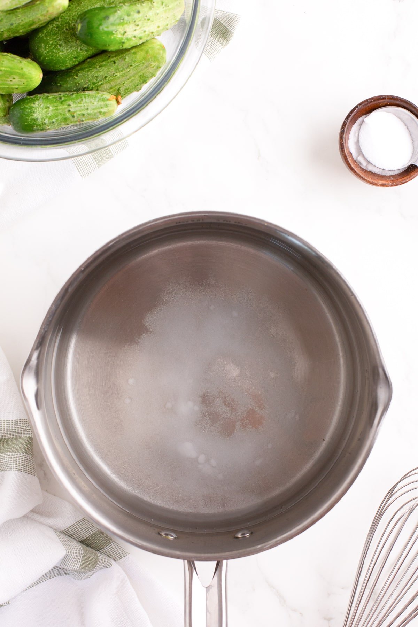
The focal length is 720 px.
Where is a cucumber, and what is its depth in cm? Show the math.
Location: (109, 71)
Edges: (36, 90), (165, 57)
Size in pixels = √((165 - 36)² + (90 - 57)²) = 133 px
Real size ≈ 7.9 cm
Distance = focal length · real size / size in pixels = 720 · 7.9 / 133 = 42.8 cm
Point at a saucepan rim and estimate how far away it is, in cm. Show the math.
Location: (63, 464)
Edges: (33, 424), (377, 341)
Size in pixels = √((377 - 33)² + (424 - 341)²) = 354 px
Real size ≈ 20.2 cm
Distance = focal length · real size / size in pixels = 720 · 20.2 / 354 = 41.1 cm
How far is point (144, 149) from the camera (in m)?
0.479
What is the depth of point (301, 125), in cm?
48.4
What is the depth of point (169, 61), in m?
0.451
